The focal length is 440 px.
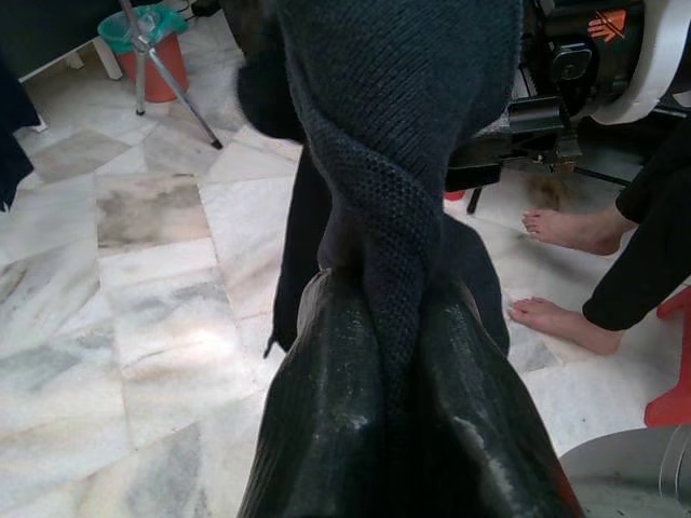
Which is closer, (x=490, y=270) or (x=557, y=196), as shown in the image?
(x=490, y=270)

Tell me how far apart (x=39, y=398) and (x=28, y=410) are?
0.027 meters

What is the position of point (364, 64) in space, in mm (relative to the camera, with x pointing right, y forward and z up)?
(2, 62, 27)

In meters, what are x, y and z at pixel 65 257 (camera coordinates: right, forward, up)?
(-0.753, 1.143, -0.005)

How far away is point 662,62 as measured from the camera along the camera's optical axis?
0.137m

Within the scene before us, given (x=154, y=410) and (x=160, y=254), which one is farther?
(x=160, y=254)

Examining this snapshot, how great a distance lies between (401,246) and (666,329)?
3.889 ft

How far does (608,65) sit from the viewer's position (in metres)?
0.143

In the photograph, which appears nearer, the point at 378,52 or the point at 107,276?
the point at 378,52

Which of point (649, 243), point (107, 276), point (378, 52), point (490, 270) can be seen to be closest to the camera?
point (378, 52)

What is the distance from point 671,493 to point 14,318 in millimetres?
1257

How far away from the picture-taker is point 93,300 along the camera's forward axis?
1056mm

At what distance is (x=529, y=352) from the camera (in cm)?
96.7

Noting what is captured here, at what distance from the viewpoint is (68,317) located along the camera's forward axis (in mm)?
1028

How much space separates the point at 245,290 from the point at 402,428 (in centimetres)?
103.1

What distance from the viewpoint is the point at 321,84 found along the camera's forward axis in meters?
0.066

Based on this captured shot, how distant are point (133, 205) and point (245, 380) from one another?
0.666 m

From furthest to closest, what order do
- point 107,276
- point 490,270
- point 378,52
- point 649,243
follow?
point 107,276, point 649,243, point 490,270, point 378,52

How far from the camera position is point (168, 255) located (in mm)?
1135

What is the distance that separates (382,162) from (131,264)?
3.944 ft

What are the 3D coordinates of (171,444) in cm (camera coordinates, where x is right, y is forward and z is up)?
(-34.9, 84.3, -36.8)

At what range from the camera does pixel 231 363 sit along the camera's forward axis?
0.944 metres

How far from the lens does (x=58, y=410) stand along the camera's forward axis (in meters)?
0.892
